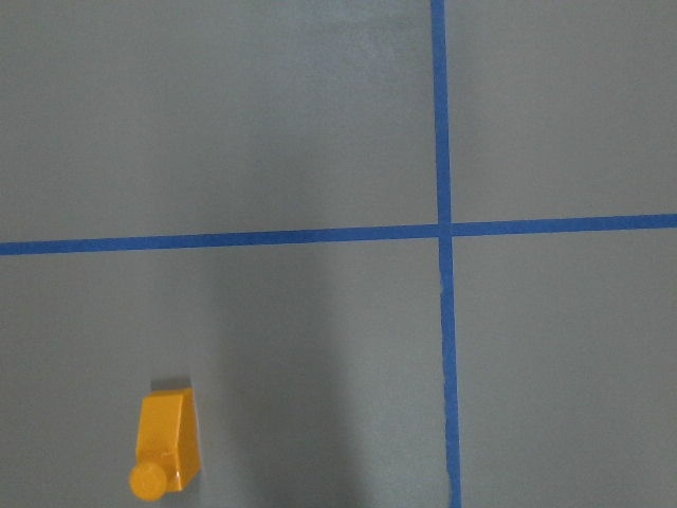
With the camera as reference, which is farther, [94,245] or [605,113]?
[94,245]

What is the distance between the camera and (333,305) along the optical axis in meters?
0.372

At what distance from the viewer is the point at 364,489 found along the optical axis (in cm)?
37.2

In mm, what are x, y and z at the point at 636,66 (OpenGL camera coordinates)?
(217, 136, -356)

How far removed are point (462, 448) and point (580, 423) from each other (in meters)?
0.088

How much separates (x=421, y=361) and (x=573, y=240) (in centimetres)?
14.4

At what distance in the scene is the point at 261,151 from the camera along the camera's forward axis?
0.374 m

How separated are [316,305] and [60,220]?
0.697ft

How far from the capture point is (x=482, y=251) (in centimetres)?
36.5

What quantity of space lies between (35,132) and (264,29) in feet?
0.651

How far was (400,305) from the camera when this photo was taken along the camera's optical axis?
0.369 m

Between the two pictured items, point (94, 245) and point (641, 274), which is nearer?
point (641, 274)

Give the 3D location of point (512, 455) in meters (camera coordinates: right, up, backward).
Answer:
(0.129, -0.152, -0.365)

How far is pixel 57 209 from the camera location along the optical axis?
1.260 ft

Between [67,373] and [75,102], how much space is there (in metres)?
0.213

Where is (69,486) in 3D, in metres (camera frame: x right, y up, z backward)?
(-0.215, -0.186, -0.387)

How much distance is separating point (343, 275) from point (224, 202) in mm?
107

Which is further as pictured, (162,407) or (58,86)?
(58,86)

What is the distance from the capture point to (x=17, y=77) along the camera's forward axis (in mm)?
385

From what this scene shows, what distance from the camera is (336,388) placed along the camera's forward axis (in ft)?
1.223

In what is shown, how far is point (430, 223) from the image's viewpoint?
1.203 ft
